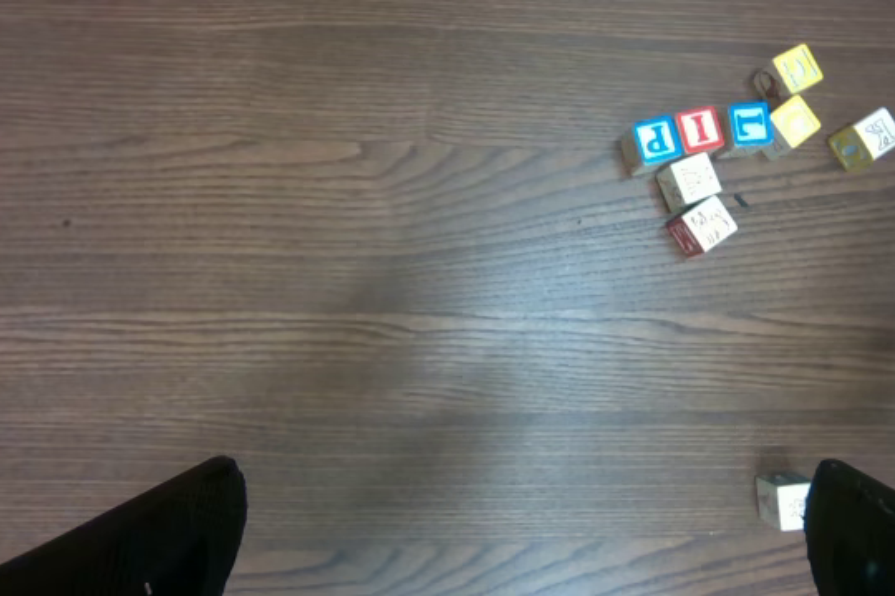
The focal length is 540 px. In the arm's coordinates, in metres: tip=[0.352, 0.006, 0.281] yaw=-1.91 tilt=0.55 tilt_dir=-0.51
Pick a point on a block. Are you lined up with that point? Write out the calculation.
Block: pixel (690, 182)
Going straight down, the gripper lands at: (470, 381)
Gap right in the image ≈ 0.150 m
Gap up in the image ≈ 0.141 m
Image right, in the arm's axes = (cos(yaw), sin(yaw)) = (cos(-1.91), sin(-1.91)) = (-0.333, -0.943)
Image up, in the arm's axes = (-sin(yaw), cos(yaw)) = (0.943, -0.333)
Move = gap right · image right + gap up · image up = 0.150 · (-0.333, -0.943) + 0.141 · (0.943, -0.333) = (0.083, -0.188) m
Goal = tip + move = (0.352, 0.006) + (0.083, -0.188) = (0.435, -0.182) m
Length of the move = √(0.083² + (-0.188)²) = 0.206 m
Lined up (within 0.02 m)? 0.206 ≥ 0.02, so no
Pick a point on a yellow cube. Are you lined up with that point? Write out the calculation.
Yellow cube: pixel (793, 73)
Going straight down, the gripper lands at: (470, 381)
Gap right in the image ≈ 0.229 m
Gap up in the image ≈ 0.226 m
Image right, in the arm's axes = (cos(yaw), sin(yaw)) = (cos(-1.91), sin(-1.91)) = (-0.333, -0.943)
Image up, in the arm's axes = (-sin(yaw), cos(yaw)) = (0.943, -0.333)
Move = gap right · image right + gap up · image up = 0.229 · (-0.333, -0.943) + 0.226 · (0.943, -0.333) = (0.137, -0.291) m
Goal = tip + move = (0.352, 0.006) + (0.137, -0.291) = (0.489, -0.285) m
Length of the move = √(0.137² + (-0.291)²) = 0.322 m
Lined up (within 0.02 m)? 0.322 ≥ 0.02, so no
